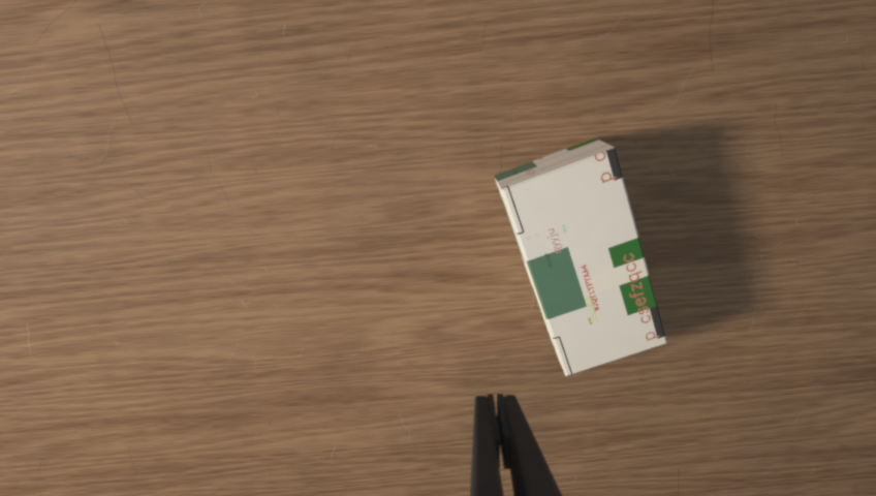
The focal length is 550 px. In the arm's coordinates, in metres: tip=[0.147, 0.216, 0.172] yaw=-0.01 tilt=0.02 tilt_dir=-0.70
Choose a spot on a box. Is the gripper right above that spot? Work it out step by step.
Box: at (583, 254)
Going straight down, the gripper lands at: (463, 238)
Error right in the picture ~ 0.046 m
Error up in the picture ~ 0.000 m
Picture right, in the arm's axes = (cos(yaw), sin(yaw)) = (cos(-0.01), sin(-0.01)) = (1.000, -0.010)
Picture up, in the arm's axes = (-sin(yaw), cos(yaw)) = (0.010, 1.000)
Move = error right * picture right + error up * picture up = 0.046 * (1.000, -0.010) + 0.000 * (0.010, 1.000) = (0.046, 0.000) m
New position = tip + move = (0.147, 0.216) + (0.046, 0.000) = (0.193, 0.216) m
Distance to move = sqrt(0.046**2 + 0.000**2) = 0.046 m
Lined up (within 0.02 m)? 0.046 >= 0.02, so no
